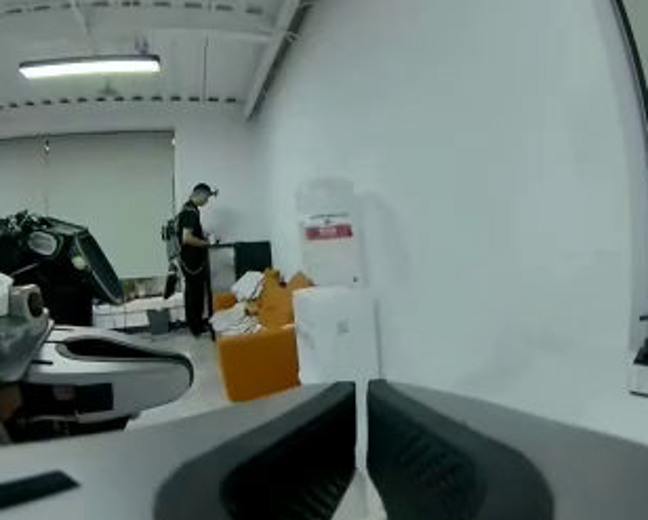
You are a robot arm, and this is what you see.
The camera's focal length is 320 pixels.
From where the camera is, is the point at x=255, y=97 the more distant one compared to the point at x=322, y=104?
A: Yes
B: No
A
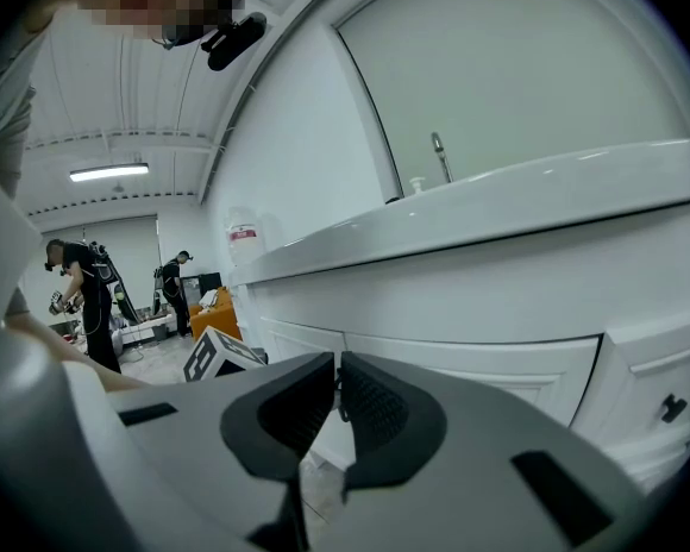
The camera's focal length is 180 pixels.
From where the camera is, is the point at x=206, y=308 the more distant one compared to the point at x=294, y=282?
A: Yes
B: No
A
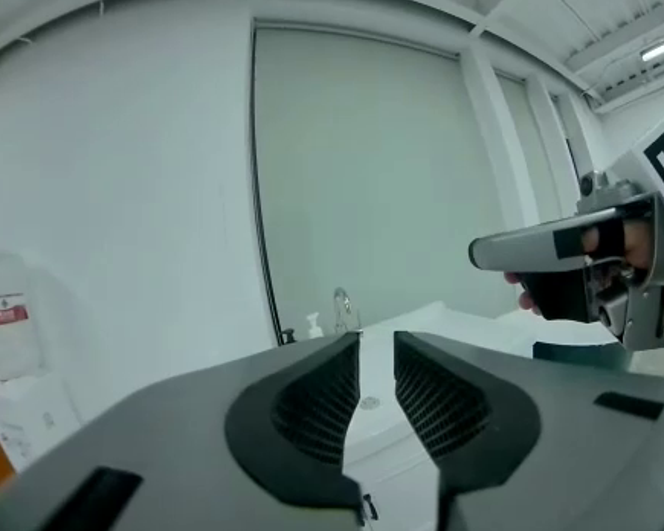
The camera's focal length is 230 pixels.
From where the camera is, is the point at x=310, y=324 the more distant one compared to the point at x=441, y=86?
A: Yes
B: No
B
